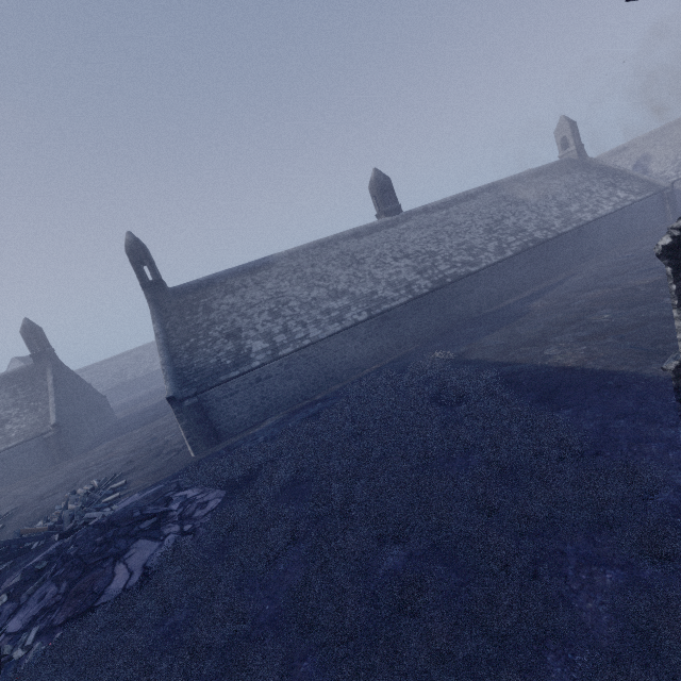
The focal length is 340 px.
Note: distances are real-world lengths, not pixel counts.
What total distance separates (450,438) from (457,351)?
8.78 meters

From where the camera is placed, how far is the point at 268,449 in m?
12.9

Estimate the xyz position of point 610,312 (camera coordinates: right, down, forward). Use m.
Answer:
(11.61, -1.21, 14.66)

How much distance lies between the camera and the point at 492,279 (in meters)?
23.9

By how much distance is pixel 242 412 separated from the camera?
18.1m

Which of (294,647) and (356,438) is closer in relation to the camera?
(294,647)

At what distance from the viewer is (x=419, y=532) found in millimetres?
6758

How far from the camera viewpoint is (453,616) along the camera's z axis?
15.9 ft

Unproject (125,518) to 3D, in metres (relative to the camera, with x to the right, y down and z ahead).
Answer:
(-7.20, 5.96, 11.38)

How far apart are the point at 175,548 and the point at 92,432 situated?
108 feet

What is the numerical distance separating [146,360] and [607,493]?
82611mm

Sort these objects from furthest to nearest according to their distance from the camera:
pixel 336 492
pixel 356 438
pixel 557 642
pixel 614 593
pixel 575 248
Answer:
pixel 575 248 → pixel 356 438 → pixel 336 492 → pixel 614 593 → pixel 557 642

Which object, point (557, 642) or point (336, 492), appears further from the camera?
point (336, 492)

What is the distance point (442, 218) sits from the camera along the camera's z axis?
28.3 meters

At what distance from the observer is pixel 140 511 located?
11641 mm

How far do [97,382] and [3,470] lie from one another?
49103 millimetres

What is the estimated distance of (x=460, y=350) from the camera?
56.8 feet

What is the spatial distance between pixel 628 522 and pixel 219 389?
16.5m

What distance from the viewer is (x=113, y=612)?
7.71m

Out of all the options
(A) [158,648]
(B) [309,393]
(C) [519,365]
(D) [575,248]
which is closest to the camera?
(A) [158,648]

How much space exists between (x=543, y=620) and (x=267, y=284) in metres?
21.1

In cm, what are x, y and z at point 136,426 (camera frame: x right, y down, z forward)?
(-1908, 802, 3188)

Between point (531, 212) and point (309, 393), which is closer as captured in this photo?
point (309, 393)
